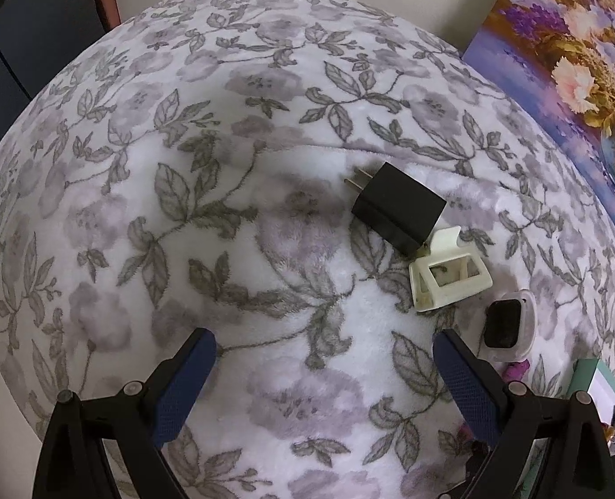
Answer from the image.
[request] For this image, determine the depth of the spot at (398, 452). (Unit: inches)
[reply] 5.6in
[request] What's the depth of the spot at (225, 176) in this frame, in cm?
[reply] 18.7cm
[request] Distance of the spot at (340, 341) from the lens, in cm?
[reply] 16.3cm
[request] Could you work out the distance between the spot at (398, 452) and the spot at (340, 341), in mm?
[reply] 95mm
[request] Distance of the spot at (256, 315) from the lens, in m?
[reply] 0.164m
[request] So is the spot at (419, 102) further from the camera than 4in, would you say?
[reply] Yes
